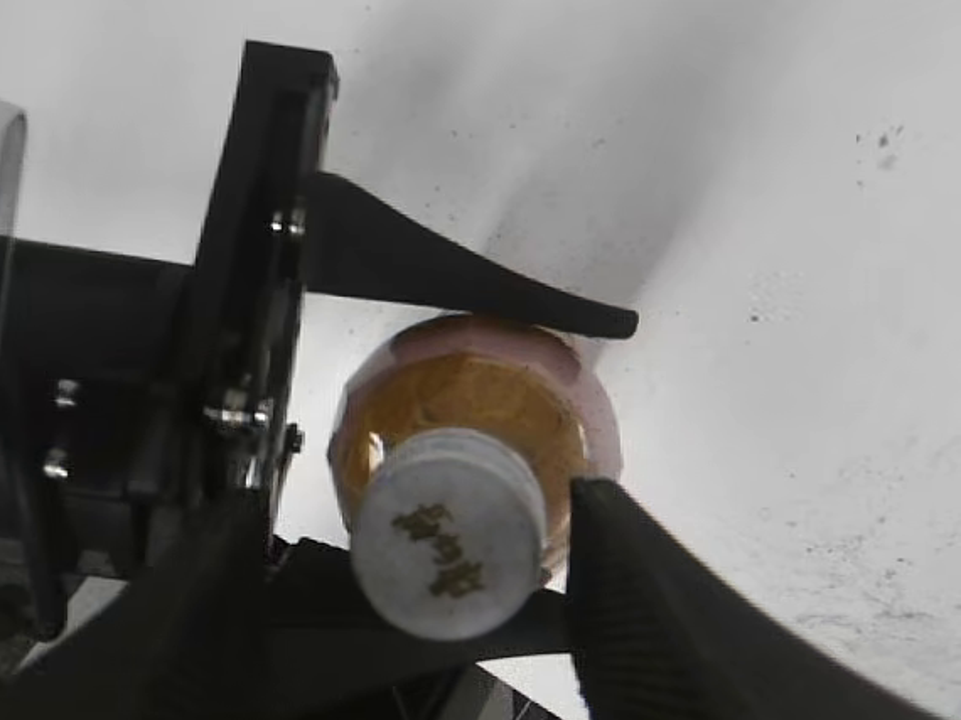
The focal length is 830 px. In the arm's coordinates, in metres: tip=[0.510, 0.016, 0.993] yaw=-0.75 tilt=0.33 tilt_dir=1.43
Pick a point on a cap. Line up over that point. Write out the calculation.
Cap: at (447, 531)
Going straight down, the gripper lands at: (424, 540)
Offset right in the picture: about 0.003 m
Offset up in the picture: about 0.001 m
Picture right, in the arm's axes = (cos(yaw), sin(yaw)) = (cos(-0.75), sin(-0.75)) = (0.732, -0.682)
Picture up, in the arm's axes = (-sin(yaw), cos(yaw)) = (0.682, 0.732)
Move = offset right * picture right + offset up * picture up = 0.003 * (0.732, -0.682) + 0.001 * (0.682, 0.732) = (0.003, -0.001) m
Goal = tip + move = (0.510, 0.016) + (0.003, -0.001) = (0.513, 0.015) m
Distance to move = sqrt(0.003^2 + (-0.001)^2) = 0.003 m
Lined up to begin with (within 0.02 m)? 0.003 < 0.02, so yes
